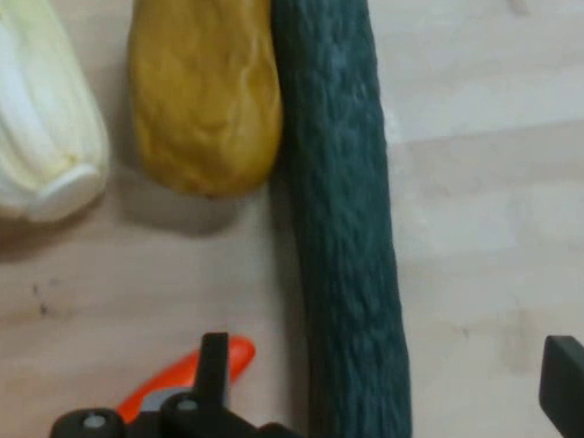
> Is the long dark green cucumber at <340, 241> less than 0.6 m from the camera? Return a boolean.
true
> Let me check the distance from the spot at <258, 271> to the spot at <282, 133>. (in metres)
0.055
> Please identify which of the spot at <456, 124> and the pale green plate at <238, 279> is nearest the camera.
pale green plate not visible
> Given 0.39 m, is the spot at <21, 401> nearer the camera than that? Return a boolean.
true
